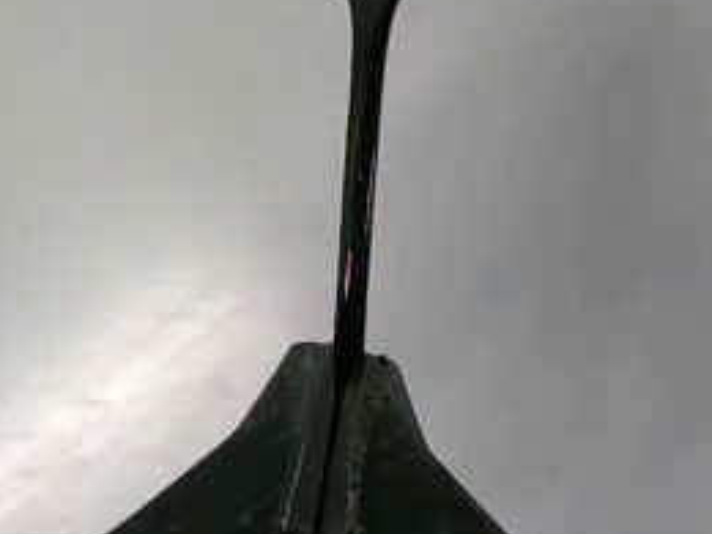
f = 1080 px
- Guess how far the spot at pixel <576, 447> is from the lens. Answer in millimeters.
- 297mm
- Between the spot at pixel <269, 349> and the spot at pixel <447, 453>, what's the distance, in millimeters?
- 57mm
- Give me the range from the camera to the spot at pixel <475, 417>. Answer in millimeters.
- 297mm
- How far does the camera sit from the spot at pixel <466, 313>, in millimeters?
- 295mm
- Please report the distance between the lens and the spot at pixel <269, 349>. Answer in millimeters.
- 297mm
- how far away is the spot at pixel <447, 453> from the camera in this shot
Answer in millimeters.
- 298mm
